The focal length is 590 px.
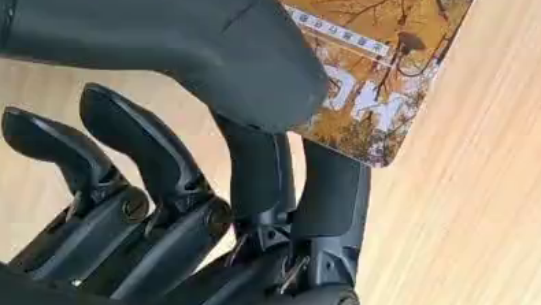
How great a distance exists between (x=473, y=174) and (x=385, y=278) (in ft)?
0.184

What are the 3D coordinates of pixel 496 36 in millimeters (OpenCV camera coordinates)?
(82, -42, 211)

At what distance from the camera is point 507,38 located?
0.212 meters

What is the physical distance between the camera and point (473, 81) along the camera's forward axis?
0.708 feet

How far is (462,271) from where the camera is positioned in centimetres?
25.0

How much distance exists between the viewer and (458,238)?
243 millimetres

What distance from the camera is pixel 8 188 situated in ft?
0.658

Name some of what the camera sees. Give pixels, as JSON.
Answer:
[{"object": "card", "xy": [370, 3]}]

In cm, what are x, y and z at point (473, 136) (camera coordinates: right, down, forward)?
(7.9, -0.6, 22.5)

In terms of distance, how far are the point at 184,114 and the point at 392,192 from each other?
0.086 meters

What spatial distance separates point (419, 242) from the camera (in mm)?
240

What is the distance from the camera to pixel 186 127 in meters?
0.200

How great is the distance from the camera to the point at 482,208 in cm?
23.9
